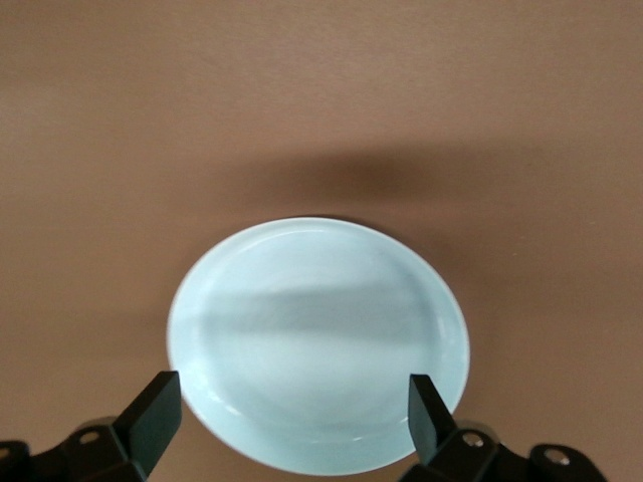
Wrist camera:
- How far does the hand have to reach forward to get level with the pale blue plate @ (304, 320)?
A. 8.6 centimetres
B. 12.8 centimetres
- A
